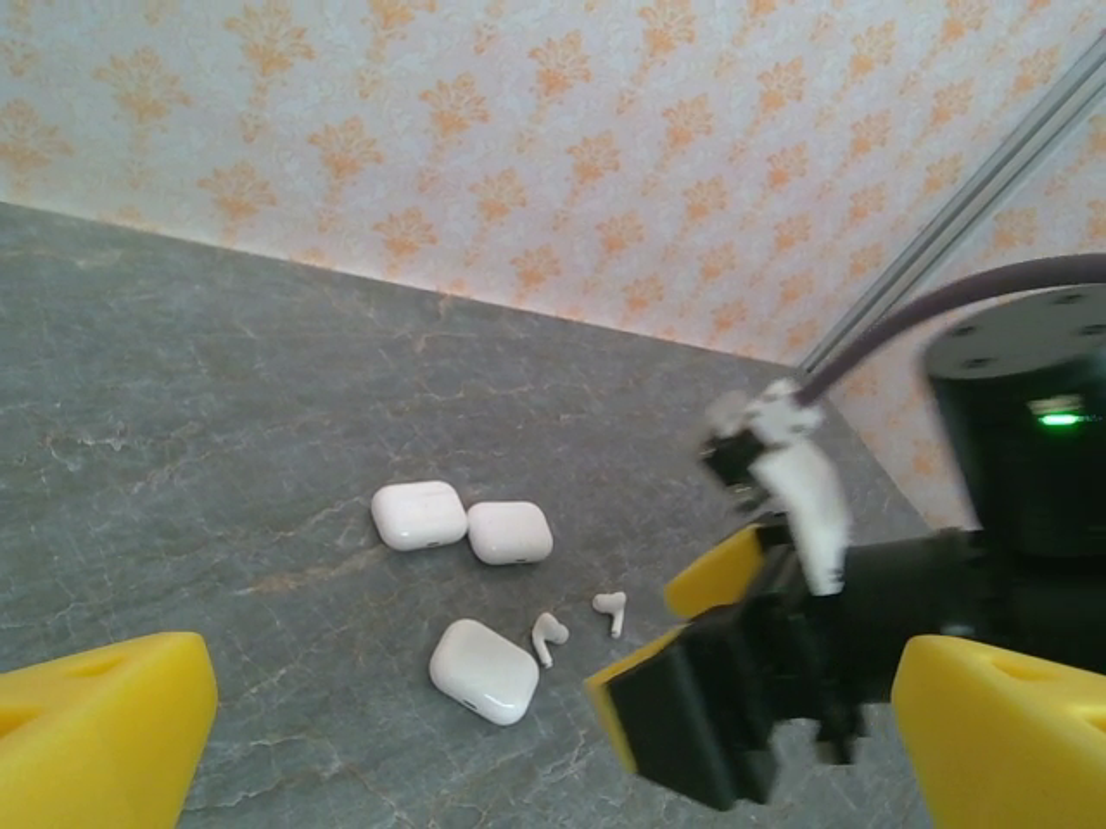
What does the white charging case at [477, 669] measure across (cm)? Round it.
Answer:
6 cm
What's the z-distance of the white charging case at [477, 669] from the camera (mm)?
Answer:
368 mm
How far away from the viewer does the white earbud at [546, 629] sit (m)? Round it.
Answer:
0.42 m
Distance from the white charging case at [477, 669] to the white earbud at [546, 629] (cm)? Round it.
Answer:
6 cm
